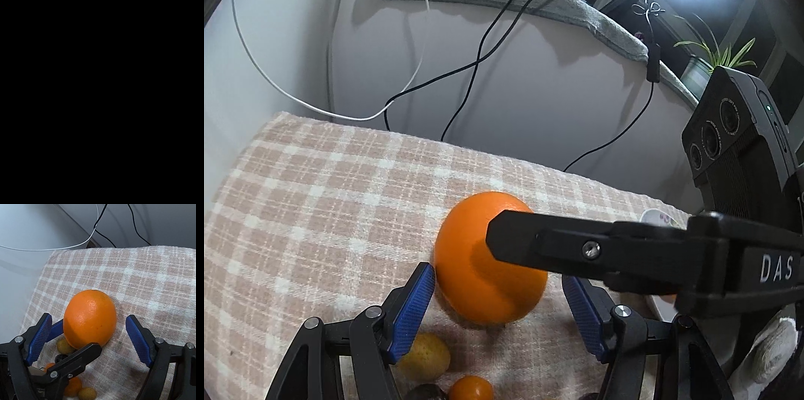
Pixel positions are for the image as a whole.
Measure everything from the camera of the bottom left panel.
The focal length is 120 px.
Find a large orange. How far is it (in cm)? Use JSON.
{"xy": [89, 319], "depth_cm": 11.7}
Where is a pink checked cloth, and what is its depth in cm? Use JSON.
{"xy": [164, 282], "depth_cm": 12.7}
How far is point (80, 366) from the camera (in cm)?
8.3
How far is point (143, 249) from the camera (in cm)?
16.3
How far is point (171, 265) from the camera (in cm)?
12.7
